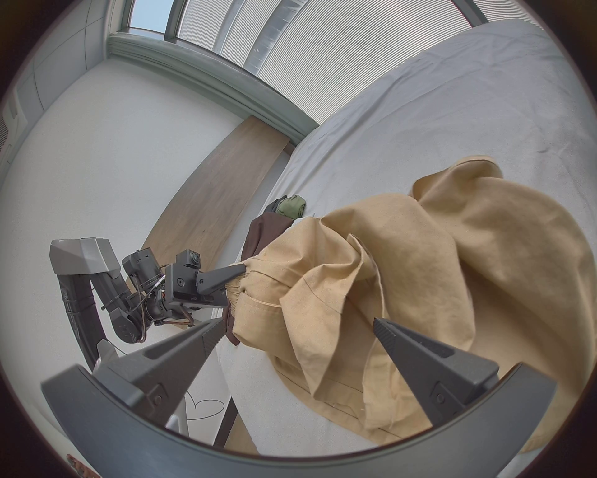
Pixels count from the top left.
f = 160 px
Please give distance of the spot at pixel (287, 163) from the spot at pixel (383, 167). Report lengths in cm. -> Roughly 96.7 centimetres
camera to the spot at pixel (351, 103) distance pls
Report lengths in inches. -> Roughly 28.9 inches
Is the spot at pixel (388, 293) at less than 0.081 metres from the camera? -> No
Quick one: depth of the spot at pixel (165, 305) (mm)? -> Roughly 183 millimetres
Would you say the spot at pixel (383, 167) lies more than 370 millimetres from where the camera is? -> No
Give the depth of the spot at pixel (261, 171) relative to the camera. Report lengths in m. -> Roughly 1.040 metres
